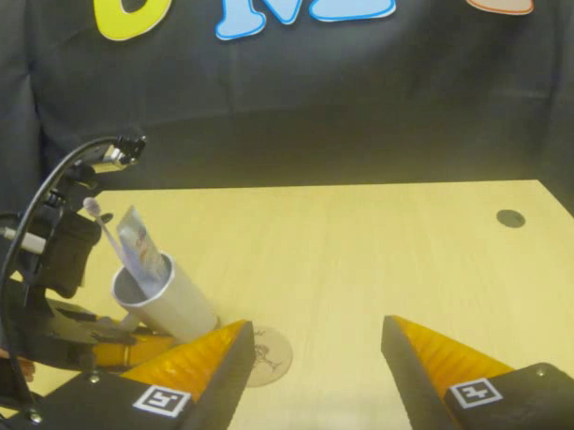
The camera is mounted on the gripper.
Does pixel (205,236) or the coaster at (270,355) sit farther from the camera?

pixel (205,236)

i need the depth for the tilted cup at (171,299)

around 0.244 meters

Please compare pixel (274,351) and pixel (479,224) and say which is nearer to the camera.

pixel (274,351)

